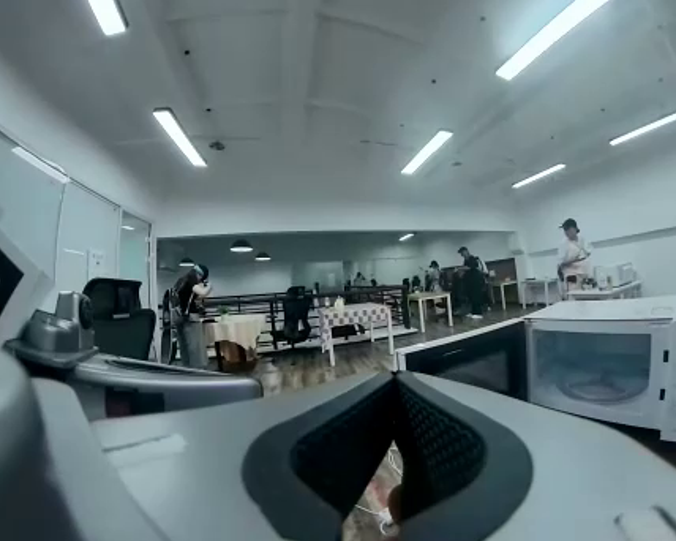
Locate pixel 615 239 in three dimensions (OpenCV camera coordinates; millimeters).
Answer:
(5207, -527, 2619)

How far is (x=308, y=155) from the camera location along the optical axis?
4.457m

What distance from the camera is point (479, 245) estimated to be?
5.399 meters

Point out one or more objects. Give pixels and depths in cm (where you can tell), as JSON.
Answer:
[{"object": "door", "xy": [473, 358], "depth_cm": 44.4}, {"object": "microwave", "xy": [624, 364]}]

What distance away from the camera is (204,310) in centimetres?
313.3

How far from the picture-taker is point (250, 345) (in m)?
3.227

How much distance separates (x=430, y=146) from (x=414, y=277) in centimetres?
392.9

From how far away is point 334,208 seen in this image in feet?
14.967

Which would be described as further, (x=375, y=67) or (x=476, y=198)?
(x=476, y=198)

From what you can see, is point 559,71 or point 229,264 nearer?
point 559,71

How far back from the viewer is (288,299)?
11.769 feet

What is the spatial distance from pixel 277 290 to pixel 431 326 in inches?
146.65

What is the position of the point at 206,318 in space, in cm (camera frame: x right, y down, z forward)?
(-176.7, 63.9, 313.3)

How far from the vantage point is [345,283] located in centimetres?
603.0

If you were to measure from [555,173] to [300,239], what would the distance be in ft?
20.243

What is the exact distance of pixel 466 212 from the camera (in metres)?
4.850

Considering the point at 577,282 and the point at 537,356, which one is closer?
the point at 537,356

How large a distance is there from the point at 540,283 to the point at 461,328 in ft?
8.110
